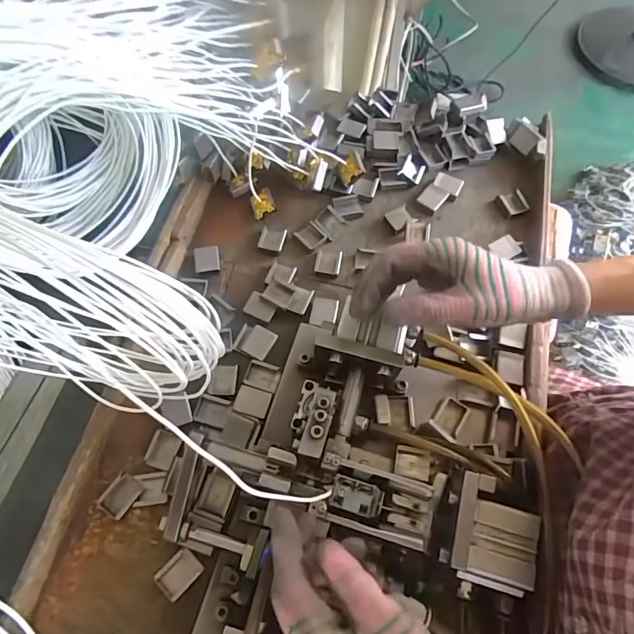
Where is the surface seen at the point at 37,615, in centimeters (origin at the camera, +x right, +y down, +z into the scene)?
(-22.8, 24.3, 37.8)

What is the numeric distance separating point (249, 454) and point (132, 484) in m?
0.132

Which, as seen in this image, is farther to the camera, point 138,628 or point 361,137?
point 361,137

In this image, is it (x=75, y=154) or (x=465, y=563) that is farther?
(x=75, y=154)

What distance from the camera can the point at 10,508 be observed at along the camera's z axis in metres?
0.427

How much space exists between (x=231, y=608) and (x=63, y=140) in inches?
20.32

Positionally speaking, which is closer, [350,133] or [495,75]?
[350,133]

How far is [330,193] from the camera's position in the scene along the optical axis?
56.4 cm

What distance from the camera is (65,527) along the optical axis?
389 millimetres

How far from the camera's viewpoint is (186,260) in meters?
0.526

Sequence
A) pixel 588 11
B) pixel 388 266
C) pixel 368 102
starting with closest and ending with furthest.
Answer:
pixel 388 266 < pixel 368 102 < pixel 588 11

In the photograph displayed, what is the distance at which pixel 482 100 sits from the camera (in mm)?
1668

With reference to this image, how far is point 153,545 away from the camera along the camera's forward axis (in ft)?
1.333

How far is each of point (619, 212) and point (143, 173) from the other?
132.1 centimetres

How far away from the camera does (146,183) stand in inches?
19.21

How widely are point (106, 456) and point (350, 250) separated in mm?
323

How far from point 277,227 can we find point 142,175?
0.154 m

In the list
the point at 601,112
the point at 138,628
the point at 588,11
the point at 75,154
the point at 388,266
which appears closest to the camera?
the point at 388,266

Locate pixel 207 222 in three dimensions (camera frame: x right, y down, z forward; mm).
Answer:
(-127, -109, 539)

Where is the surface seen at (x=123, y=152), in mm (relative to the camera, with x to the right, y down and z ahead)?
(-208, -177, 498)

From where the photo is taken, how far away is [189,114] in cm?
47.3

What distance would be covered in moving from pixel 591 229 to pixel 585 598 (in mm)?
1204

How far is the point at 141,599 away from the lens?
388 millimetres
